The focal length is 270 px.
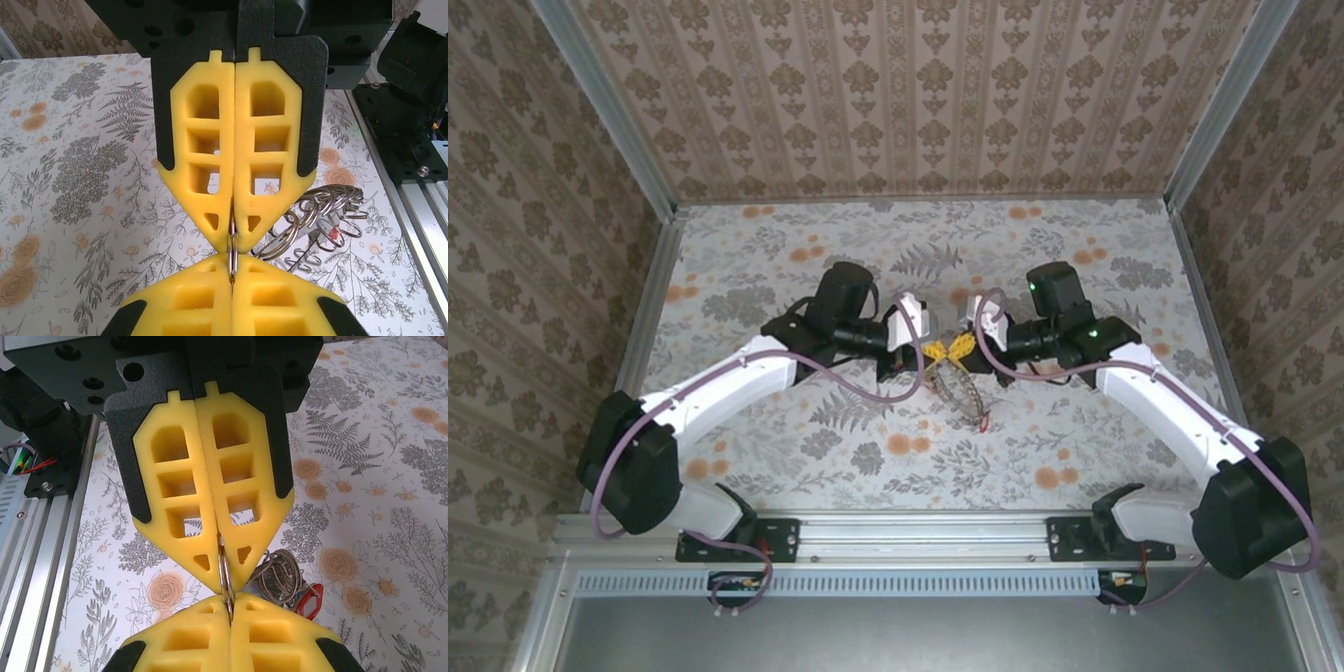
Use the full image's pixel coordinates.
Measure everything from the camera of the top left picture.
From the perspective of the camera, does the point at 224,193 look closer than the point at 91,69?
Yes

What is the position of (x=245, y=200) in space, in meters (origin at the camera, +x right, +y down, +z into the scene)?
(0.006, 0.010, 0.087)

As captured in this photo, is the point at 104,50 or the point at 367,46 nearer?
the point at 367,46

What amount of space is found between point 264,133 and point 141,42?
0.064 metres

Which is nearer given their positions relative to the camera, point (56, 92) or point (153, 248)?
point (153, 248)

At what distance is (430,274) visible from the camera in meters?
0.277

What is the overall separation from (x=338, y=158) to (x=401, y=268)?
154 mm

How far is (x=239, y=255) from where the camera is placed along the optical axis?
0.088 metres

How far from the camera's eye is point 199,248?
0.309 m

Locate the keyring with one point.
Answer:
[231, 257]

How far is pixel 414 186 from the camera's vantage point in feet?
1.125

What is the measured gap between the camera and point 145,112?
46.2cm

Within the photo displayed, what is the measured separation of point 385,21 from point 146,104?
43.1 centimetres

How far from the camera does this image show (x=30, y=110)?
1.593ft

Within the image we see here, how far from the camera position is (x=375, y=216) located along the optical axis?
0.321 m

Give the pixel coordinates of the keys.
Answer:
[318,222]

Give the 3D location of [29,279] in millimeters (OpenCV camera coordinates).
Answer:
(-218, 122, 299)

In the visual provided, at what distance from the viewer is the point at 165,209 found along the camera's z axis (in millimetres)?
343

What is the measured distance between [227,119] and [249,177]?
19 mm
